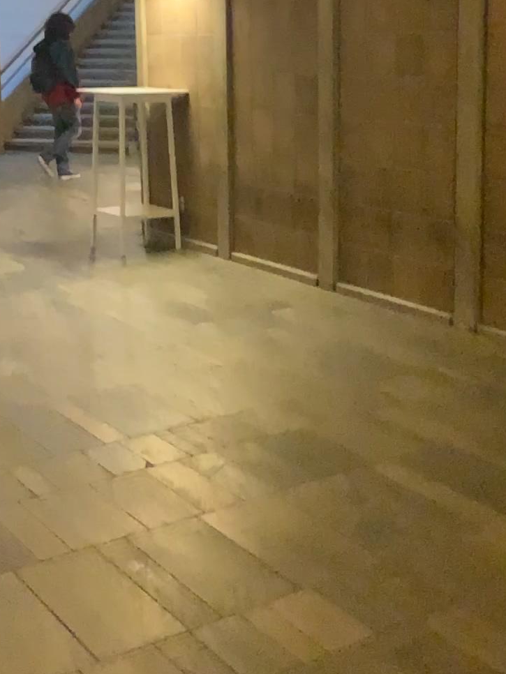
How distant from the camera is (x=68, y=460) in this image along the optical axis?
13.6 ft

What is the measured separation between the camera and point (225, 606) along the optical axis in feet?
10.2

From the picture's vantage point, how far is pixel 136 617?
3076 millimetres

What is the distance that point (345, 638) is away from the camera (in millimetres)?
2953

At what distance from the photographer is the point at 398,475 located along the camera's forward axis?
3955 millimetres

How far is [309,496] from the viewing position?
3.81 meters
